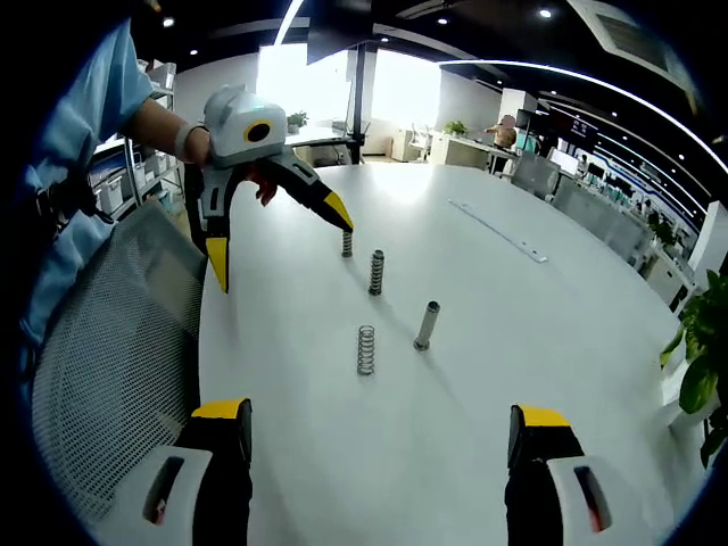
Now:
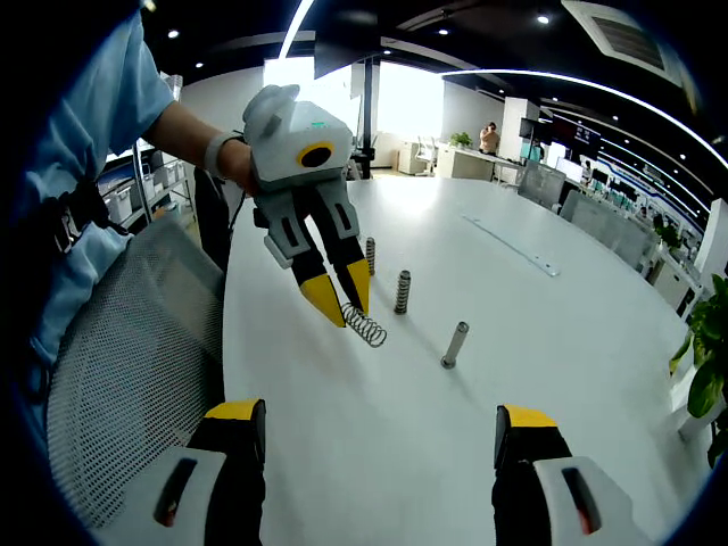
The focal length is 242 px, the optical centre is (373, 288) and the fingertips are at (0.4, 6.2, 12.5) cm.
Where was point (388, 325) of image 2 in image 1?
[362, 307]
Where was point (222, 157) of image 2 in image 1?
[189, 143]
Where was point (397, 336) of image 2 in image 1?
[371, 317]
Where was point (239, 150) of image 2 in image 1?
[202, 137]
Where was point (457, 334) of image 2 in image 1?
[428, 315]
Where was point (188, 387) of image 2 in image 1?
[166, 367]
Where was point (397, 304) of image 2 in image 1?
[371, 285]
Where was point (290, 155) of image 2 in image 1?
[238, 132]
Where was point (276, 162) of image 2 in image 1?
[228, 139]
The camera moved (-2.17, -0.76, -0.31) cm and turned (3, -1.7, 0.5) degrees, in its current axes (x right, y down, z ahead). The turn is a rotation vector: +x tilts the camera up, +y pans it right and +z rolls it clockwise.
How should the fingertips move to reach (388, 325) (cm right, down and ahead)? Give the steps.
In image 1: (362, 307)
Lens distortion: small
With the camera's turn undone = (362, 307) rotated by (-3, 1.7, -0.5) degrees = (369, 320)
Shift in x = 369 - 388 = -19 px
Pixels from centre = 369 - 373 = -4 px
Depth = (focal length × move right - pixels from centre × move ahead) / shift = (242 × (-2.17) - (-4) × (-0.31)) / (-19) = (-525.14 - 1.24) / (-19) = -526.38 / (-19) = 27.7 cm
Right of the camera = (x - centre x) × depth / focal length = (388 - 373) × 27.7 / 242 = 1.7 cm
Down from the camera = (y - centre y) × depth / focal length = (325 - 288) × 27.7 / 242 = 4.2 cm
Offset = (right, down, depth) - fingertips = (1.7, 4.2, 27.7) - (0.4, 6.2, 12.5) = (1.3, -2.0, 15.2) cm
Would the fingertips close on that exact spot? no
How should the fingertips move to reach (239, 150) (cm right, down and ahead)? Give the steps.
In image 1: (202, 137)
Lens distortion: too large to triangulate
Depth by eye ≈ 17.7 cm
Right of the camera ≈ -12.8 cm
Down from the camera ≈ -13.2 cm
Offset = (right, down, depth) - fingertips = (-12.8, -13.2, 17.7) - (0.4, 6.2, 12.5) = (-13.2, -19.4, 5.2) cm
Would the fingertips close on that exact spot? no
